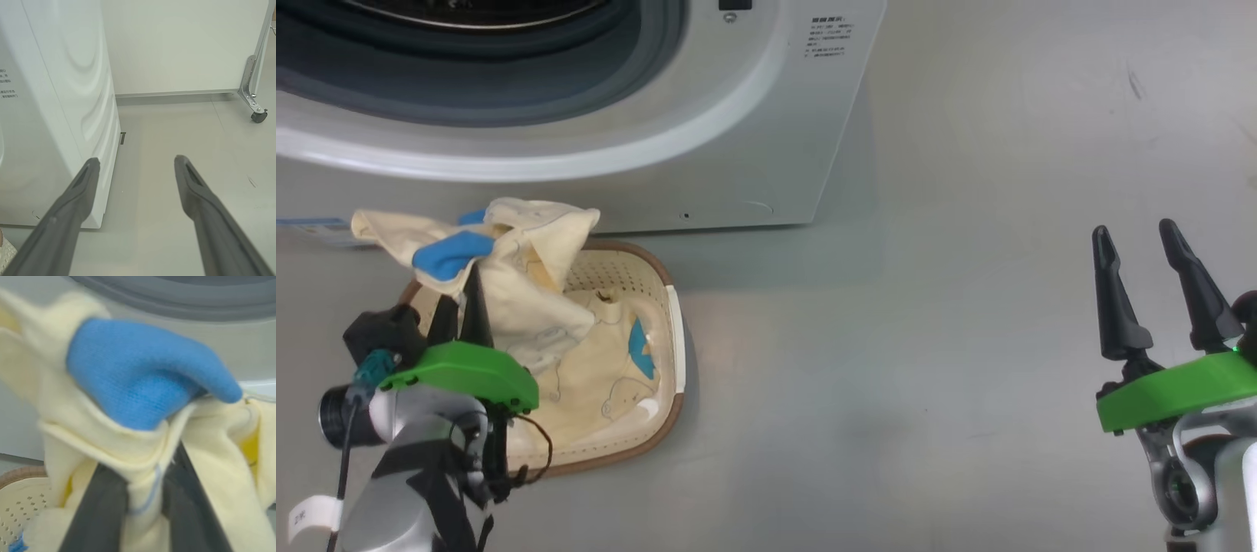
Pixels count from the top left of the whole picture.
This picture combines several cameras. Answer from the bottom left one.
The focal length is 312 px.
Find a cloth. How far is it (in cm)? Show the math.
Position in the image: (145, 375)
Edges: (134, 429), (169, 332)
Span in pixels = √((169 - 134)² + (429 - 332)²) = 103 px
Real span ≈ 2.8 cm
Depth = focal length × real span / span in pixels = 312 × 2.8 / 103 = 8.5 cm
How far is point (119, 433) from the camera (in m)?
0.084
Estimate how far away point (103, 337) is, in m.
0.082
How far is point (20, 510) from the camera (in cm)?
33.8
